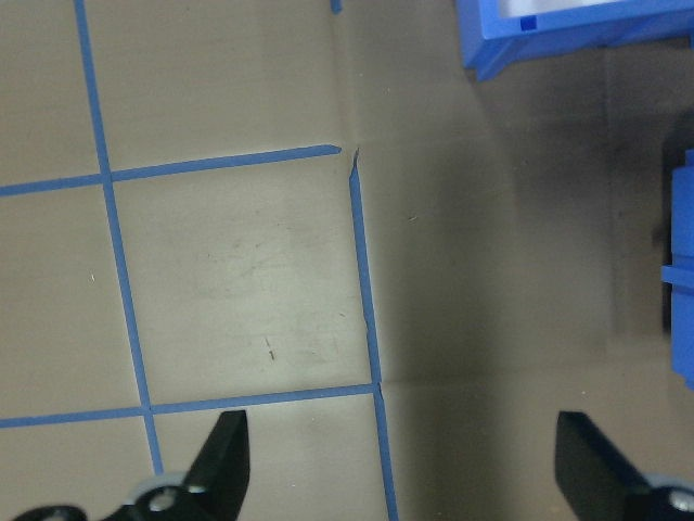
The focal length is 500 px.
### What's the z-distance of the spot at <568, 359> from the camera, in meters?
0.49 m

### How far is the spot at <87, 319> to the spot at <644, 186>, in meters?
0.56 m

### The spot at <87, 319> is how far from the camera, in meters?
0.51 m

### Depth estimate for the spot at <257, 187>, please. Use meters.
0.48 m

